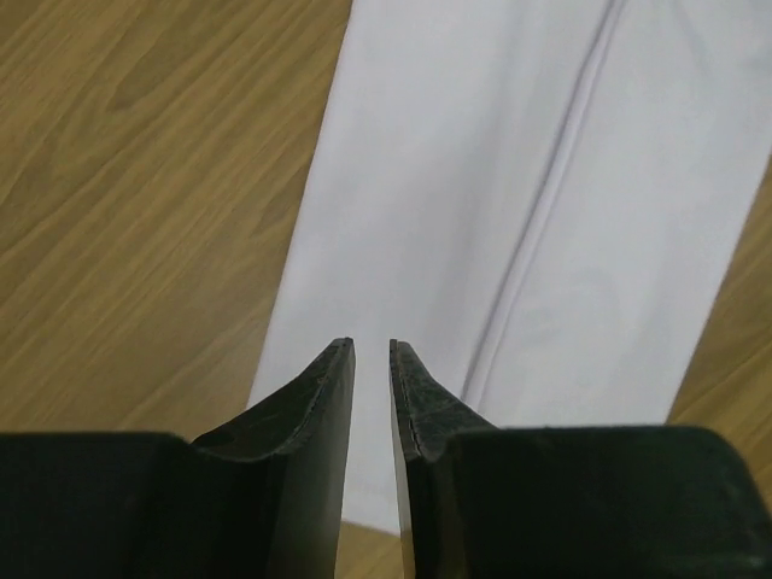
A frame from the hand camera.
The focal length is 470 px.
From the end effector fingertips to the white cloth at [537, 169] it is 15.1 cm.
